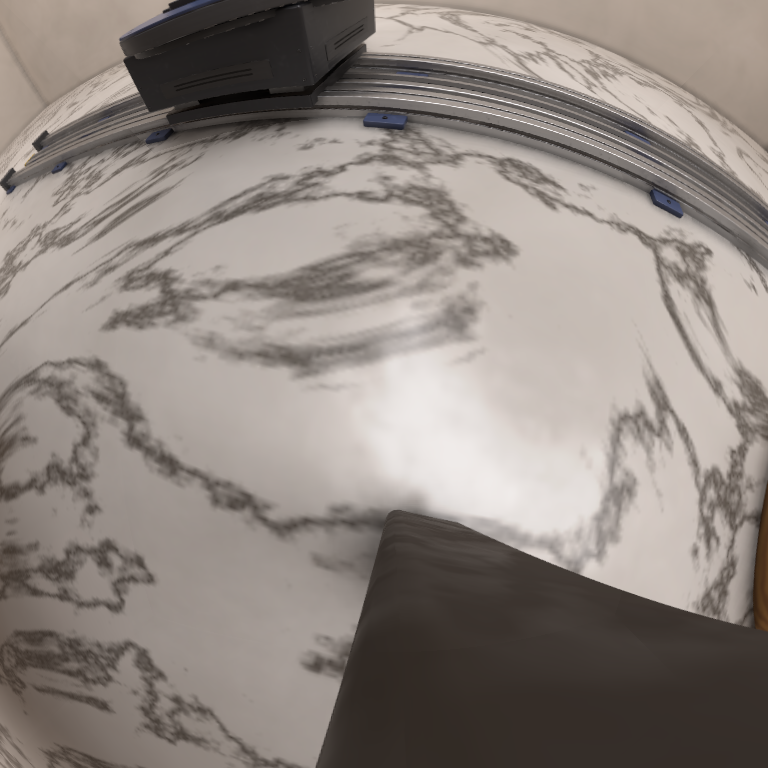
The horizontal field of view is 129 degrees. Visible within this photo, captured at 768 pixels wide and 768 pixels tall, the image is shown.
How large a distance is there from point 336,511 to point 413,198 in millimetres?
324

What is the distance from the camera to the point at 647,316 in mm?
291

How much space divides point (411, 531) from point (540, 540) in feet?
0.59

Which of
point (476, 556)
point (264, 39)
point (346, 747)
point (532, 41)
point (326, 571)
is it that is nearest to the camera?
point (346, 747)

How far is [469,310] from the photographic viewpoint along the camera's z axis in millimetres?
294

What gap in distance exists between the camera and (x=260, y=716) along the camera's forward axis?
0.603 feet

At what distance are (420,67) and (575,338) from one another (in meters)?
0.56

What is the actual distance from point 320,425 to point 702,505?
390 mm

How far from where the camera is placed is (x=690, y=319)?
0.951ft

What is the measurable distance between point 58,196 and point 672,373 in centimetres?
111.9

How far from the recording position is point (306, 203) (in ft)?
1.12

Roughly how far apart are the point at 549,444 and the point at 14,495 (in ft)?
2.07

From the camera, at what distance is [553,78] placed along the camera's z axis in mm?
489

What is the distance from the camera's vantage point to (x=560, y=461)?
25.0 centimetres

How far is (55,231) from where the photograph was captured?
0.38 meters

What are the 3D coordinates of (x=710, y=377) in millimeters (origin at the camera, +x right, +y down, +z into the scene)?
(378, -8, 267)

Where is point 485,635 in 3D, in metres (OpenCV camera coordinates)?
(0.010, 0.025, 0.027)

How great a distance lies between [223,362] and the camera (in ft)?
0.93

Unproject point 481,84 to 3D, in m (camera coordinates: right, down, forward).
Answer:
(0.178, -0.546, 0.436)

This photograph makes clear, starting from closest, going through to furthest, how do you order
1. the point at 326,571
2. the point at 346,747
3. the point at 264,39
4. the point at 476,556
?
the point at 346,747
the point at 476,556
the point at 326,571
the point at 264,39

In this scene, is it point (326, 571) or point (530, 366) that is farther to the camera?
point (530, 366)

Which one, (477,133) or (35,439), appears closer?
(35,439)
